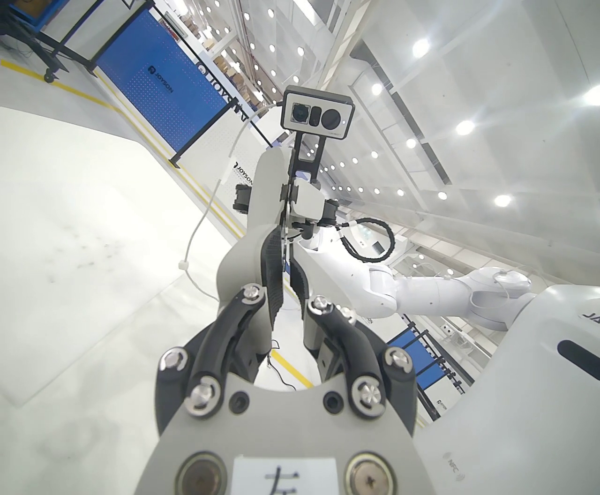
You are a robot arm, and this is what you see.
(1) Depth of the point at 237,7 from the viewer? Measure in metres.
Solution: 6.166 m.
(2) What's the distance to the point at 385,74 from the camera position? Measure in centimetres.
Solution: 562.6 cm.
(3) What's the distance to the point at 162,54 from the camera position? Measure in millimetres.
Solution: 2276 mm.
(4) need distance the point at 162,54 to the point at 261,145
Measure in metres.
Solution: 1.402 m.
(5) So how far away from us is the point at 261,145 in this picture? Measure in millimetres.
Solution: 2792 mm.
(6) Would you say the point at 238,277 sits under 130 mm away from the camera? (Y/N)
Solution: Y.
